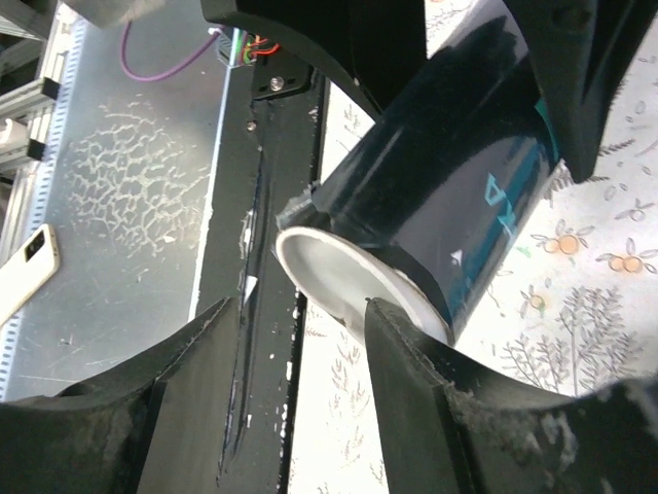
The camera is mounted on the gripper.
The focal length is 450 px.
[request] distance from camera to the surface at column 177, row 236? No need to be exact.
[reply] 48 centimetres.
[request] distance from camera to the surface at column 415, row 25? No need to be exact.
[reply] 19 centimetres.
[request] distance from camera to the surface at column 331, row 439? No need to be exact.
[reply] 35 centimetres.
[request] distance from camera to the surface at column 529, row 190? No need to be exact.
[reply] 15 centimetres.
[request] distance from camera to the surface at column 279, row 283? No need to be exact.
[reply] 40 centimetres.
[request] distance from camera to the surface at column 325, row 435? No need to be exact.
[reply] 35 centimetres.
